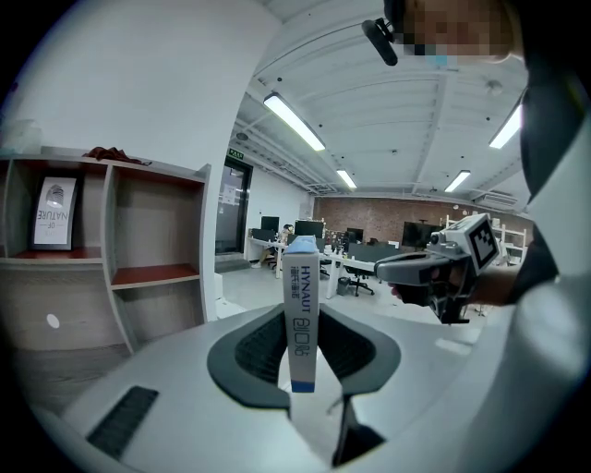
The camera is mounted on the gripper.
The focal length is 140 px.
Quick one: depth of point (420, 231)? ~11.0 ft
For this image, determine the depth of point (362, 224). ~15.3 ft
Which is the far one, point (305, 126) or point (225, 200)? point (225, 200)
